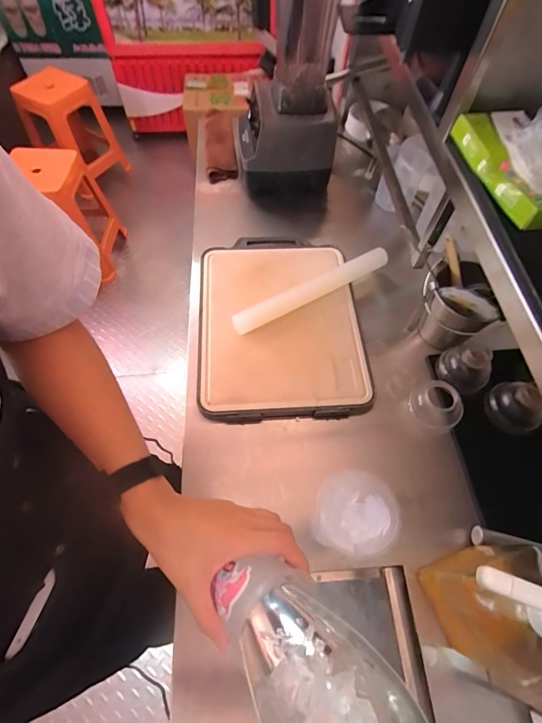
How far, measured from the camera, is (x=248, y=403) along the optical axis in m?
0.60

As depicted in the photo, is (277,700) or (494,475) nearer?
(277,700)

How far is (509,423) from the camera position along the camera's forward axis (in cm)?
60.4

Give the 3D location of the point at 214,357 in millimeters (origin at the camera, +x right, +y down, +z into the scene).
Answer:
(-100, -7, 639)

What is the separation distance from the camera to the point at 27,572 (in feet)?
1.04

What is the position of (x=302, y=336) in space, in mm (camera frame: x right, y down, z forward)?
(59, -46, 670)

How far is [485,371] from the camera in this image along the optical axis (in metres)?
0.59

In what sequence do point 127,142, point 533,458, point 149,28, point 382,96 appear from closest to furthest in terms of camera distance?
1. point 533,458
2. point 382,96
3. point 149,28
4. point 127,142

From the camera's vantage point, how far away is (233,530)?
1.098 feet

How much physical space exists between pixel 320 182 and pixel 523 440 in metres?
0.69

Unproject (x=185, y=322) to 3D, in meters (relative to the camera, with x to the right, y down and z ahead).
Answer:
(-0.382, -0.173, 1.608)

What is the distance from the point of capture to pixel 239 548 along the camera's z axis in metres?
0.33

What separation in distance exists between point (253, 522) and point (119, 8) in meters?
2.45

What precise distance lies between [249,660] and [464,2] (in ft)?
2.60

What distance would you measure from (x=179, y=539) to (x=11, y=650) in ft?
0.53

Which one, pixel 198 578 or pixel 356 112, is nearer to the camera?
pixel 198 578

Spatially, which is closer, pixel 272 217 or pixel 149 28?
pixel 272 217

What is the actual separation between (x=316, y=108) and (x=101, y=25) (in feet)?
5.92

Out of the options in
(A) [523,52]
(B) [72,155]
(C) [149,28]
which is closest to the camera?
(A) [523,52]

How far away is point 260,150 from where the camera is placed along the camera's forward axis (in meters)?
0.81

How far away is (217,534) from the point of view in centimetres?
33.2

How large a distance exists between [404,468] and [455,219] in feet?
1.66

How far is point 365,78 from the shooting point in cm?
102.3
